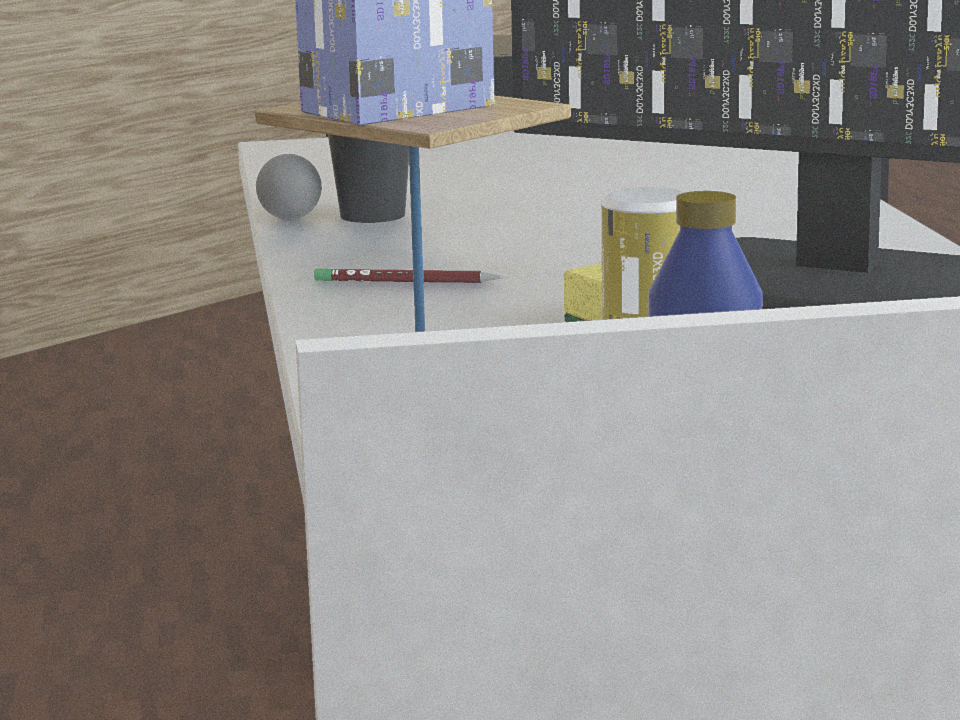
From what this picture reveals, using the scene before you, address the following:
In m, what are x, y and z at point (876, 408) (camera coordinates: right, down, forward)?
(0.182, 0.022, 0.911)

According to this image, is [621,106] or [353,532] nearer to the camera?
[353,532]

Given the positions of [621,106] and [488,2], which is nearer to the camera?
[488,2]

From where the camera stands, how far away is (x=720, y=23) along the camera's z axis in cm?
144.2

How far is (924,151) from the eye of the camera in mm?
1398

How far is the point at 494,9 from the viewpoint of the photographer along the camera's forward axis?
513.9cm

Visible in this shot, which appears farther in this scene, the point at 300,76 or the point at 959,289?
the point at 959,289

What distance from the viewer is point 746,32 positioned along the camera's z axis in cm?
143.5

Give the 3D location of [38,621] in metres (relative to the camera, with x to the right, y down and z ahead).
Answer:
(-0.648, 0.384, 2.910)

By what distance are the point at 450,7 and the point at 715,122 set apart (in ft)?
1.321

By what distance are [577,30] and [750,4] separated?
0.140m

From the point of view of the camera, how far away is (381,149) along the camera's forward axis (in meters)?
1.675

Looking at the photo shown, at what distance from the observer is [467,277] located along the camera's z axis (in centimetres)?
148.7

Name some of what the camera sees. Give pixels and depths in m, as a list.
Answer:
- ball (288,186): 1.684 m

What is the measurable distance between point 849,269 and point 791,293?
0.259 feet

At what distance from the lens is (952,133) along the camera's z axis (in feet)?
4.542

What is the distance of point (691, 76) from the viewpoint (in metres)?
1.464

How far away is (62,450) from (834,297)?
2486 mm
